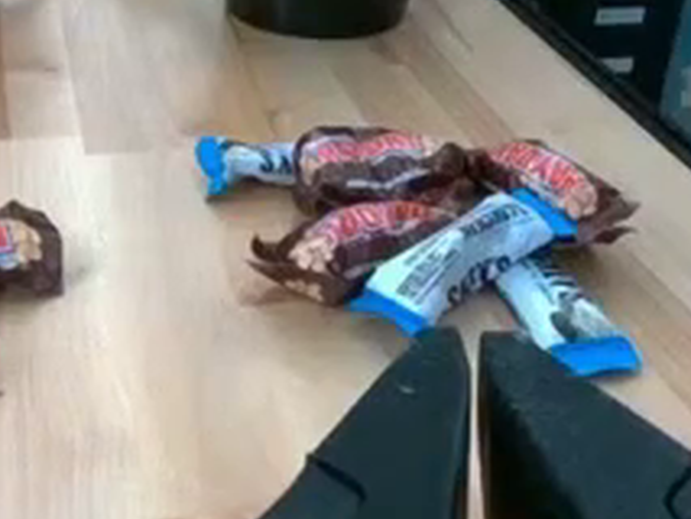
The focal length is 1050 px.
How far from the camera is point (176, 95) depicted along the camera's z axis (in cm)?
52.1

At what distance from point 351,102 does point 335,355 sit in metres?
0.201

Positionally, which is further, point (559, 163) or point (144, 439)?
point (559, 163)

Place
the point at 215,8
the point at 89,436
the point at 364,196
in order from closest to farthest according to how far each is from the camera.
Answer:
the point at 89,436 → the point at 364,196 → the point at 215,8

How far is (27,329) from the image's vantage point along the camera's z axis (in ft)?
1.191

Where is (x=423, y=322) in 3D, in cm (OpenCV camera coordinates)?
(2.7, 2.1, 36.2)

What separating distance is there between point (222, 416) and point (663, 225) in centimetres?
21.9

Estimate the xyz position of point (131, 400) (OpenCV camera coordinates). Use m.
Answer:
(-0.067, 0.044, 0.337)

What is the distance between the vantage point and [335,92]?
53.8cm

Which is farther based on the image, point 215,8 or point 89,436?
point 215,8

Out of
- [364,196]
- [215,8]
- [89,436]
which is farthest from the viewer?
[215,8]

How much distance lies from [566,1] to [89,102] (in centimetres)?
47.1

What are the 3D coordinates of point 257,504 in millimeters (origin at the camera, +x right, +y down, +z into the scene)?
(-25, 69, 306)

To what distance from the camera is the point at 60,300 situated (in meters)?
0.378

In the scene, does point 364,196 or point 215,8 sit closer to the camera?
point 364,196

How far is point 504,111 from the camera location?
20.99 inches

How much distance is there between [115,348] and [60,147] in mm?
145

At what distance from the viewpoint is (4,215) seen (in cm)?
38.1

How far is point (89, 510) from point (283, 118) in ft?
0.833

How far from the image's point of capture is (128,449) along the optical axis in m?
0.320

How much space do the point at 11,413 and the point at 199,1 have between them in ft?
1.196

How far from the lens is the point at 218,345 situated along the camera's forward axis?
363 mm

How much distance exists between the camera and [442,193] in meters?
0.437
